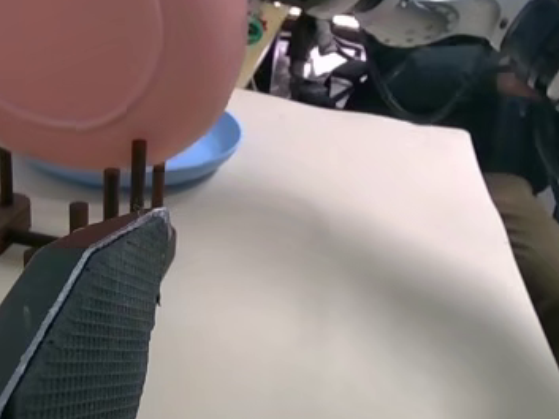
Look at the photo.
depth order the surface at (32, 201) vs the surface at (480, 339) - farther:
the surface at (32, 201)
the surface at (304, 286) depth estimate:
0.403m
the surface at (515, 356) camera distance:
0.366m
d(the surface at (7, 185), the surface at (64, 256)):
0.356m
